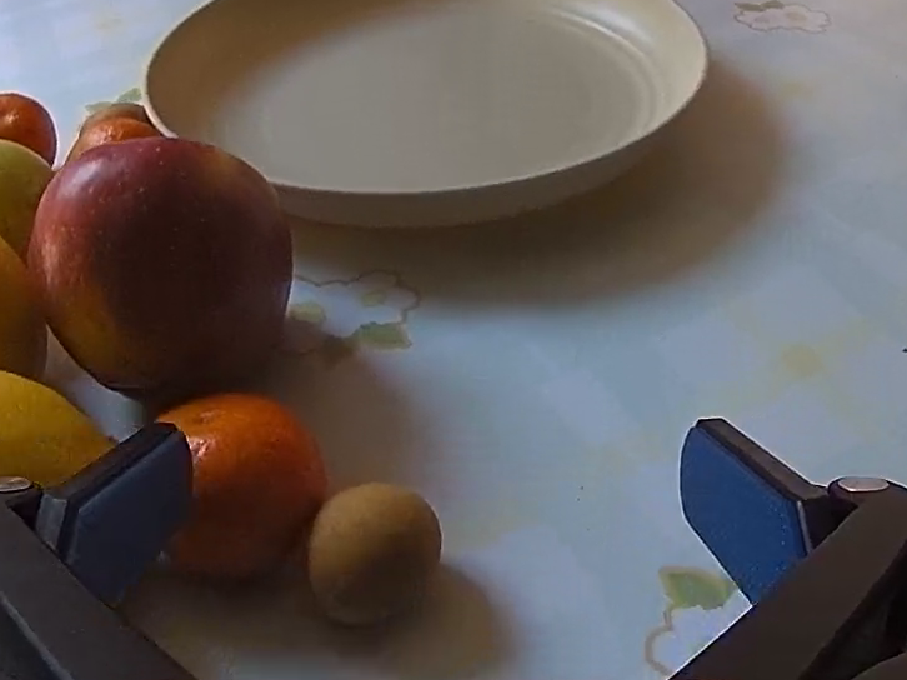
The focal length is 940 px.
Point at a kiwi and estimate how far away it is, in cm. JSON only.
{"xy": [377, 540], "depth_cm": 16.4}
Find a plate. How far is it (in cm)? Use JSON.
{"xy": [405, 83], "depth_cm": 34.5}
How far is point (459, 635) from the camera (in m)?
0.17
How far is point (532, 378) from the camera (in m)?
0.23
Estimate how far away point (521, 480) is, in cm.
19.9
